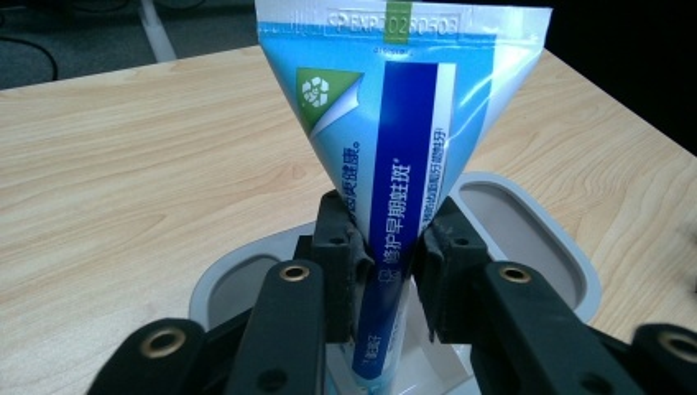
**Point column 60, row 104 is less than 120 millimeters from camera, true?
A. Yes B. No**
B

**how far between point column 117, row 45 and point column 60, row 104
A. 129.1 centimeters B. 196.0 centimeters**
A

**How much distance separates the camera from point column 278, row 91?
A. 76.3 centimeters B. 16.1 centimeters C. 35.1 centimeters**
C

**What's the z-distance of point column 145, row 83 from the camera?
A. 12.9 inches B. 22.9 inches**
A

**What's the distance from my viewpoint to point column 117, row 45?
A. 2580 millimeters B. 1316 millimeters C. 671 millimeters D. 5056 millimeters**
B

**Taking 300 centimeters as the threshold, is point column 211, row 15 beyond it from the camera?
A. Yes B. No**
B

